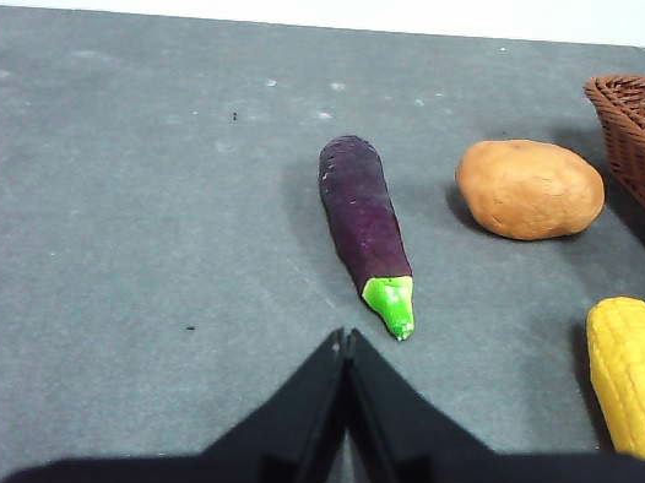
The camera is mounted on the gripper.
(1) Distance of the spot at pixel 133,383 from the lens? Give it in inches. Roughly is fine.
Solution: 10 inches.
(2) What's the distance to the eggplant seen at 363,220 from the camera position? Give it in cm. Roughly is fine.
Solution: 31 centimeters.
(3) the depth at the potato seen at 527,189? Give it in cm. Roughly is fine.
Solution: 33 centimeters.
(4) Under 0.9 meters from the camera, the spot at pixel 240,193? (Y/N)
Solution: Y.
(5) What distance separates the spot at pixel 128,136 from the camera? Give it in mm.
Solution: 432 millimeters.
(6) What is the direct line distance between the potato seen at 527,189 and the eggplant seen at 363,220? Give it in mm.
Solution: 103 millimeters.
